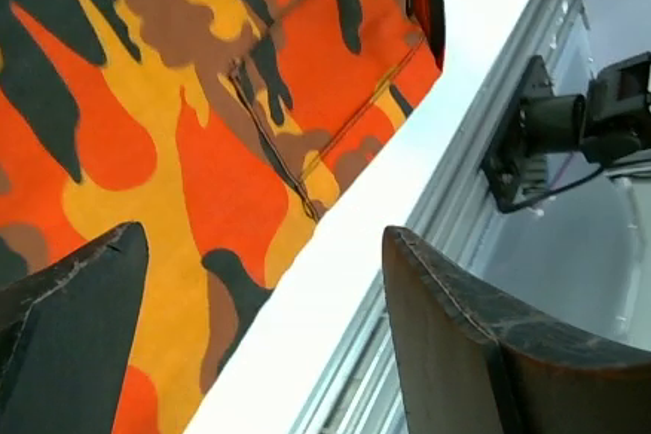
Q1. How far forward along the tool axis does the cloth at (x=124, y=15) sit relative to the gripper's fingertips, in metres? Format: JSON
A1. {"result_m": 0.127}

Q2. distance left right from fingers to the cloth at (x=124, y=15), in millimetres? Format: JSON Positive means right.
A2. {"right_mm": -63}

